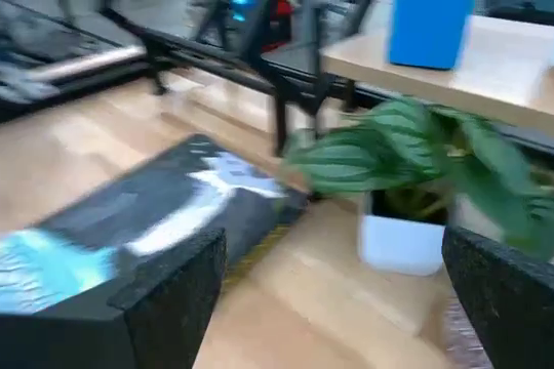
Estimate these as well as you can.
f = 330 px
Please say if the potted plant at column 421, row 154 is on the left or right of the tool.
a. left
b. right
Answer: b
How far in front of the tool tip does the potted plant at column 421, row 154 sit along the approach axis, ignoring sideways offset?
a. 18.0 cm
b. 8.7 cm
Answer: b
